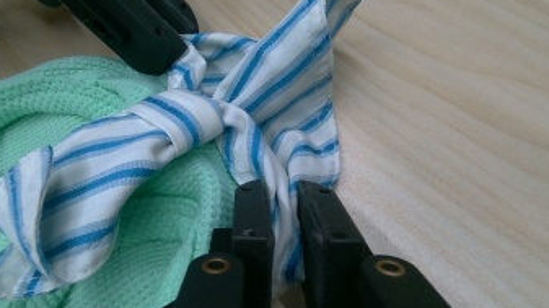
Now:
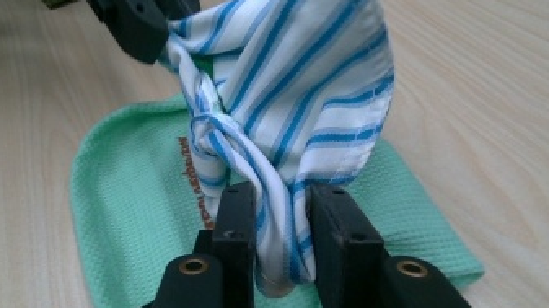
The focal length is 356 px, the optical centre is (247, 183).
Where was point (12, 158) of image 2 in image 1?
out of view
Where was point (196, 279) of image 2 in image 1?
on the gripper
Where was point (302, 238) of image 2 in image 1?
moved
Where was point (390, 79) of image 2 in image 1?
moved
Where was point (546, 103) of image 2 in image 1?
[376, 158]
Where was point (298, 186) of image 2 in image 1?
moved
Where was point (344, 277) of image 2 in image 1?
on the gripper
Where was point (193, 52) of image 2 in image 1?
moved
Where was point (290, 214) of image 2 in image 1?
moved
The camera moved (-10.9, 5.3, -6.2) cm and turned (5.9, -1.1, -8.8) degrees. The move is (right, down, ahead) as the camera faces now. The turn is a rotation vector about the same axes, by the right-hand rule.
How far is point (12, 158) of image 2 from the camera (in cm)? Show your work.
Match in image 1: out of view, so can't triangulate
Depth ≈ 20.4 cm
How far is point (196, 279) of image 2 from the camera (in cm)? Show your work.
Match in image 1: it moves with the camera, so can't triangulate
Depth ≈ 6.4 cm
